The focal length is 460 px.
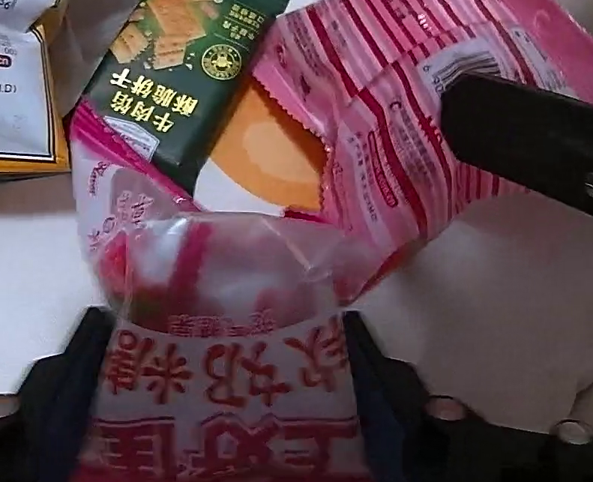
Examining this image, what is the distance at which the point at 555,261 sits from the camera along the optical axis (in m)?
0.174

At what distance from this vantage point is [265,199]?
15.2 cm

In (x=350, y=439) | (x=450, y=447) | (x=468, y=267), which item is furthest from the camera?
(x=468, y=267)

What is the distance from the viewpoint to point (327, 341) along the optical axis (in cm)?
10.0

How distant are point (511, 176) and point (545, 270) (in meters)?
0.116

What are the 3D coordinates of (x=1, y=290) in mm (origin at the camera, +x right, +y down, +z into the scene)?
(-84, 16, 113)

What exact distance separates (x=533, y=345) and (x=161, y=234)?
142mm

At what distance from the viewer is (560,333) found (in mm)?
162

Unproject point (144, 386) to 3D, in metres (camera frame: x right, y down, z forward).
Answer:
(-0.031, 0.032, 0.092)

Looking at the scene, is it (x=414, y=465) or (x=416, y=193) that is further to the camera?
(x=416, y=193)

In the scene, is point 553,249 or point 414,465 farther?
point 553,249

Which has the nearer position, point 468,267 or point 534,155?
point 534,155

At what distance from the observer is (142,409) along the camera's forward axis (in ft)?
0.295

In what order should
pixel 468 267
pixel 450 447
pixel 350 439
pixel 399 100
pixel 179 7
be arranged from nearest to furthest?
1. pixel 450 447
2. pixel 350 439
3. pixel 399 100
4. pixel 179 7
5. pixel 468 267

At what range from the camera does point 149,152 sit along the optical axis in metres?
0.134

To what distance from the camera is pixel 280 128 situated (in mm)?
164

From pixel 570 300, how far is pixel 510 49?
110 millimetres

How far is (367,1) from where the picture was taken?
12.3 centimetres

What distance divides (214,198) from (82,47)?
0.069m

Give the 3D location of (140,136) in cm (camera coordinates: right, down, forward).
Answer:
(-4.8, -3.2, 13.4)

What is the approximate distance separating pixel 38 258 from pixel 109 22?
8.5 centimetres

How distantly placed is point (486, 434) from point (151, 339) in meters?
0.070

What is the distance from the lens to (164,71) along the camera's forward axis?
0.140 meters
